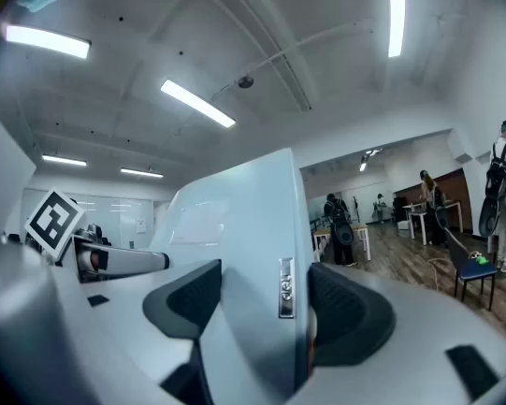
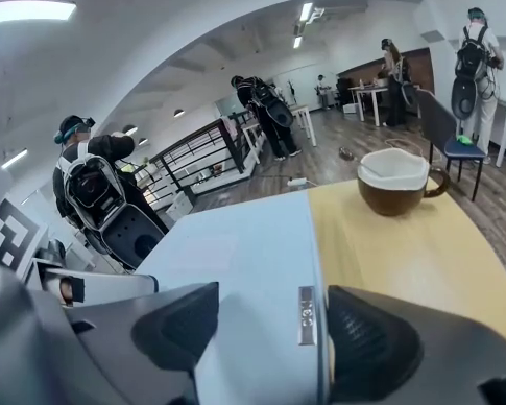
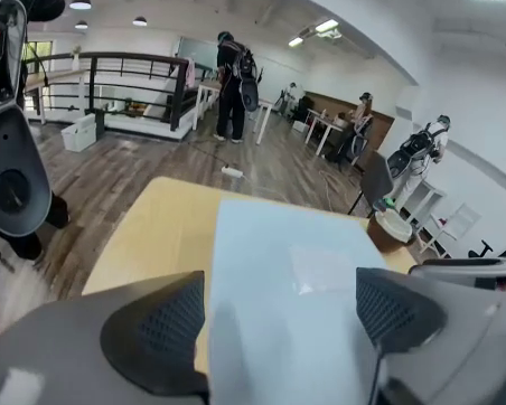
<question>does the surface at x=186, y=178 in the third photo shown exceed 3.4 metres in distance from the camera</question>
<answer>no</answer>
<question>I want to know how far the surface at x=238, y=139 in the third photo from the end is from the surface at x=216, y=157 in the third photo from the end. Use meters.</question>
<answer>0.96</answer>
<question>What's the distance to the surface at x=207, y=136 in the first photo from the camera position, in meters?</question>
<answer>3.64</answer>
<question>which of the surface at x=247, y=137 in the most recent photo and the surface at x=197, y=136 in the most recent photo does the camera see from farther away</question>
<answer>surface at x=247, y=137 in the most recent photo</answer>
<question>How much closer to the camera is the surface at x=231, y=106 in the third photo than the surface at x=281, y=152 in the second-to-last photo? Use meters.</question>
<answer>0.36</answer>
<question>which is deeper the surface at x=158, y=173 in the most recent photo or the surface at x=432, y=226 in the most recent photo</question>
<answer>surface at x=432, y=226 in the most recent photo</answer>
